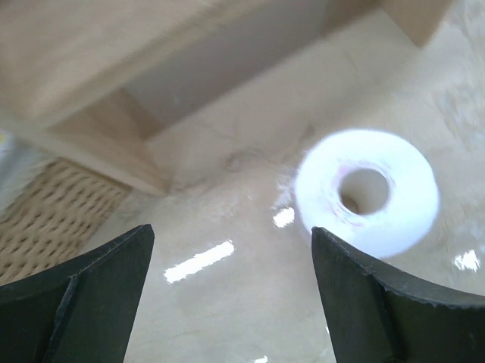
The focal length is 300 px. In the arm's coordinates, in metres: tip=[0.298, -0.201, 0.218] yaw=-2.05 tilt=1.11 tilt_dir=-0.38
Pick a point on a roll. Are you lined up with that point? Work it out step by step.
Roll: at (366, 187)
Going straight down, the gripper lands at: (273, 249)
Error right in the picture ≈ 0.091 m
Error up in the picture ≈ 0.048 m
Picture right, in the arm's axes = (cos(yaw), sin(yaw)) = (cos(-2.05), sin(-2.05)) = (-0.461, -0.887)
Picture up, in the arm's axes = (-sin(yaw), cos(yaw)) = (0.887, -0.461)
Move = error right × picture right + error up × picture up = 0.091 × (-0.461, -0.887) + 0.048 × (0.887, -0.461) = (0.001, -0.103) m
Target = tip + move = (0.298, -0.201) + (0.001, -0.103) = (0.299, -0.304) m
Distance to move = √(0.001² + (-0.103)²) = 0.103 m
Lined up (within 0.02 m)? 0.103 ≥ 0.02, so no
